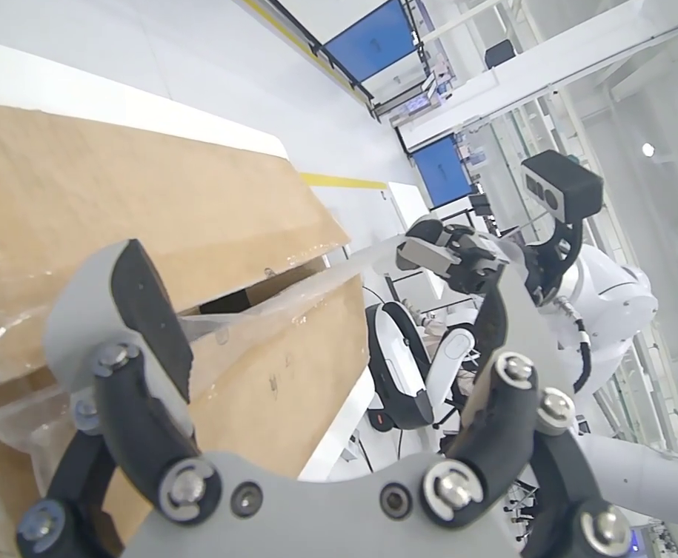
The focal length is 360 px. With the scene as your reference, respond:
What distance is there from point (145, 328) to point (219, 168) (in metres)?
0.195

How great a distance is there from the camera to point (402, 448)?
2480 millimetres

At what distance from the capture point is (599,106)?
5.436 metres

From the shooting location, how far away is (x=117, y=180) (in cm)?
16.8

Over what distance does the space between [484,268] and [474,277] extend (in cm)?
1.2

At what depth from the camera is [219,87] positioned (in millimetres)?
1893

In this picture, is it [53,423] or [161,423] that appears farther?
[53,423]

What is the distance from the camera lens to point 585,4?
4493 millimetres

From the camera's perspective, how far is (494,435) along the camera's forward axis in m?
0.072

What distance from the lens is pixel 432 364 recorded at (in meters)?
2.121

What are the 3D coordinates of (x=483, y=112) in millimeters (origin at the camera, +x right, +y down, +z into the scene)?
(2211, -2542, 5289)

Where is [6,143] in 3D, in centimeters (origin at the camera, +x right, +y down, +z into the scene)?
(-13.7, -5.5, 12.8)

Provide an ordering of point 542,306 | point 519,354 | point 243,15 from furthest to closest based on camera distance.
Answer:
point 243,15 → point 542,306 → point 519,354

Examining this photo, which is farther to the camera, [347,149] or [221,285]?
[347,149]

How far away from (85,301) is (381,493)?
0.076 meters

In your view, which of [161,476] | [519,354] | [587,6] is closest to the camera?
[161,476]

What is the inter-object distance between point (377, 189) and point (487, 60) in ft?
10.461

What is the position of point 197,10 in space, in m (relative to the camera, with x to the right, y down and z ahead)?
(-0.835, -1.584, 1.884)

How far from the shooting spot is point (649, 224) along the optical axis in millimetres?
5448

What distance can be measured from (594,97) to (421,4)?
3.146m

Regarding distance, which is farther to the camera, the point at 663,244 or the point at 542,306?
the point at 663,244

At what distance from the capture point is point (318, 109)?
3260mm

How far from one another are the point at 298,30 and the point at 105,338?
14.027ft
